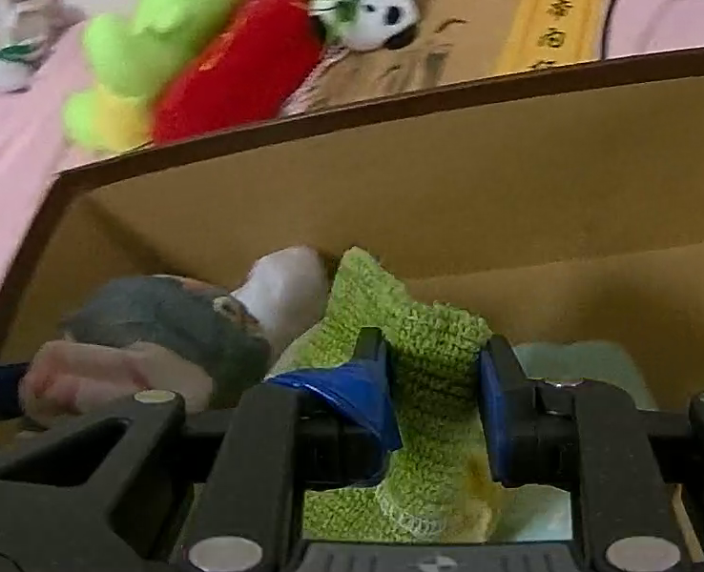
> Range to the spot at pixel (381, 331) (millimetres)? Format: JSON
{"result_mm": 134}
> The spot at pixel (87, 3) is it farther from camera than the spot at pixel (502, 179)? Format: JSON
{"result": true}
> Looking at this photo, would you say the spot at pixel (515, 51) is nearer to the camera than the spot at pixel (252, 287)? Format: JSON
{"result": false}
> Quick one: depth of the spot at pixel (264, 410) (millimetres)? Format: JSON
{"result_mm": 90}
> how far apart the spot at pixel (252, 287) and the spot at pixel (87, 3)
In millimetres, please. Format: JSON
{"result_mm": 502}
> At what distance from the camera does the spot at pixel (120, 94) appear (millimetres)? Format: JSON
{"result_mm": 462}
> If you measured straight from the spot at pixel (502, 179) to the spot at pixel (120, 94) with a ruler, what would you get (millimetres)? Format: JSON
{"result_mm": 302}
